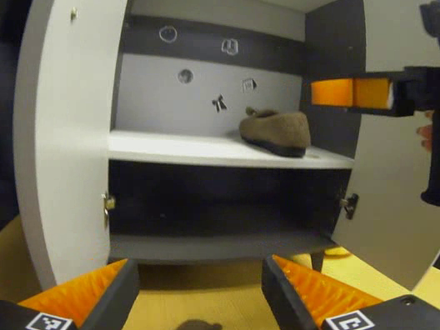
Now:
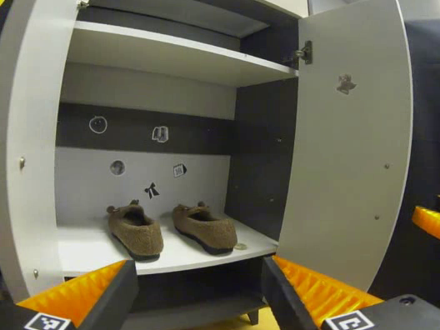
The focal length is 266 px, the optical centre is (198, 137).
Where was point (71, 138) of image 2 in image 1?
[139, 46]
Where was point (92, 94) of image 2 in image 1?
[163, 9]
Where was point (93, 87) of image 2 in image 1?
[165, 3]
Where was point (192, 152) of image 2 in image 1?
[263, 67]
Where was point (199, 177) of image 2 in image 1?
[269, 93]
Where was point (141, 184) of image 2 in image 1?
[208, 95]
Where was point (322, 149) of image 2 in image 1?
[392, 46]
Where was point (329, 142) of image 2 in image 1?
[398, 39]
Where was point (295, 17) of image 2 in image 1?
out of view
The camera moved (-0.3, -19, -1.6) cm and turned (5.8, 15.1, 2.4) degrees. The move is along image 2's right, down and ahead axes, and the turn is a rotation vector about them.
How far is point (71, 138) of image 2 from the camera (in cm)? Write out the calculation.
Same point in image 1: (139, 46)
Lens distortion: too large to triangulate
Depth by eye ≈ 60.3 cm
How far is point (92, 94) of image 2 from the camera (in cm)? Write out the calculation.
Same point in image 1: (163, 9)
Lens distortion: too large to triangulate
Depth by eye ≈ 61.6 cm
